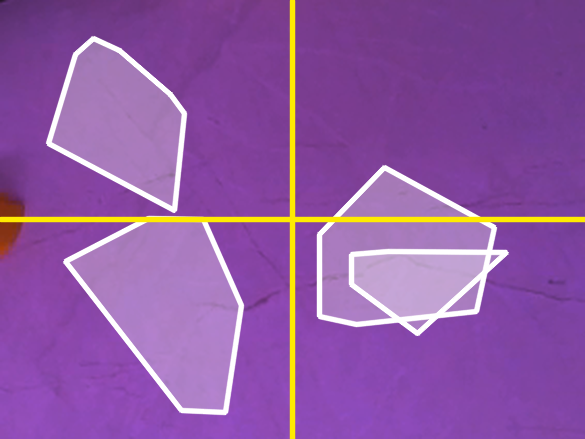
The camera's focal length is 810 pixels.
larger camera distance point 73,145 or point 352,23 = point 73,145
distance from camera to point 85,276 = 28.4 centimetres
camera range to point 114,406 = 27.4 centimetres
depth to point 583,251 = 21.4 centimetres
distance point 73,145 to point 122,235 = 4.0 centimetres
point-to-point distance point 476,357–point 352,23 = 10.3 centimetres
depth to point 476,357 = 22.4 centimetres
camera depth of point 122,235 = 27.8 centimetres
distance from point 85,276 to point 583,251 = 16.3 centimetres
